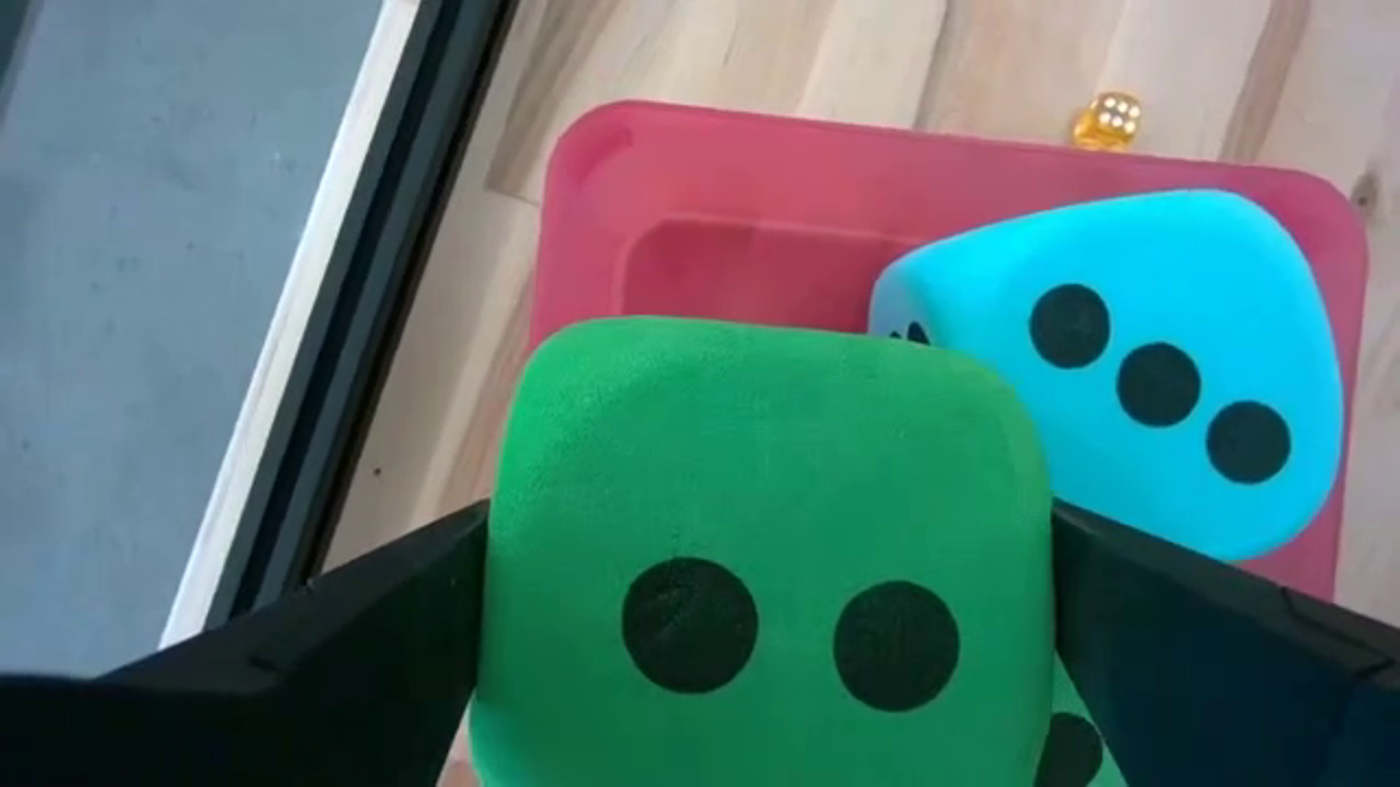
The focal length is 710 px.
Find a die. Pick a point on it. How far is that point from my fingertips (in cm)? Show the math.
Where the fingertips would meet: pixel (771, 523), depth ≈ 11.0 cm
Die: pixel (1134, 302), depth ≈ 14.3 cm
Forward = object depth − fingertip depth = 14.3 − 11.0 = 3.3 cm
Right of the fingertips ≈ 7.7 cm
Down from the fingertips ≈ -3.9 cm
Distance = √(forward² + right² + down²) = √(3.3² + 7.7² + (-3.9)²) = 9.2 cm
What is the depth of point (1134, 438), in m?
0.142
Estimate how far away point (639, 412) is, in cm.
9.2
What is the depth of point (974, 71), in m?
0.227
